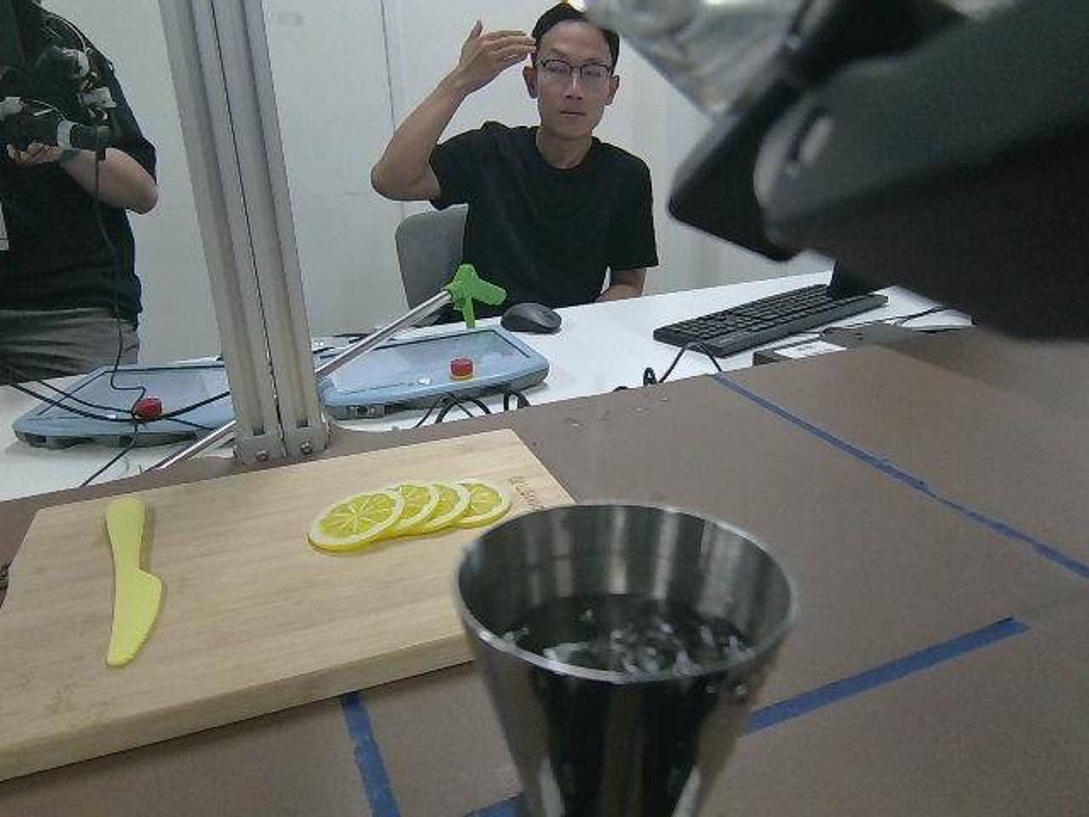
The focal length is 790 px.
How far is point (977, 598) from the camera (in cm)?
42.5
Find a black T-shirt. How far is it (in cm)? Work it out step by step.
Pixel: (550, 228)
Edge pixels: (466, 222), (650, 198)
Apparent span = sqrt((650 - 466)^2 + (222 - 198)^2) = 186 px
True span: about 41.4 cm
Depth = focal length * true span / apparent span = 790 * 41.4 / 186 = 175.8 cm
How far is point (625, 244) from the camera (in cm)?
178.6
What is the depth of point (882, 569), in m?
0.453
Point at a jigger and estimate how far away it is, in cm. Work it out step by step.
Pixel: (621, 702)
Edge pixels: (475, 660), (771, 660)
Apparent span = 771 - 475 = 296 px
True span: about 4.0 cm
Depth = focal length * true span / apparent span = 790 * 4.0 / 296 = 10.7 cm
